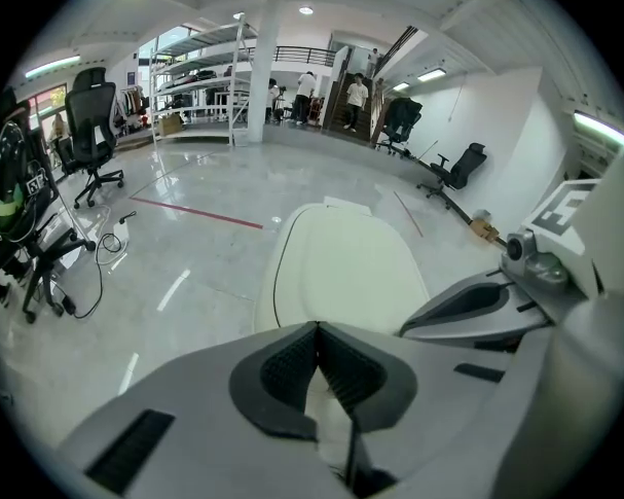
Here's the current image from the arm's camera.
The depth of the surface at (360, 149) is 7.4 feet.
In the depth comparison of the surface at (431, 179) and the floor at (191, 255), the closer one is the floor at (191, 255).
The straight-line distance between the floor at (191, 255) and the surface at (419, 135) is 17.5 feet.
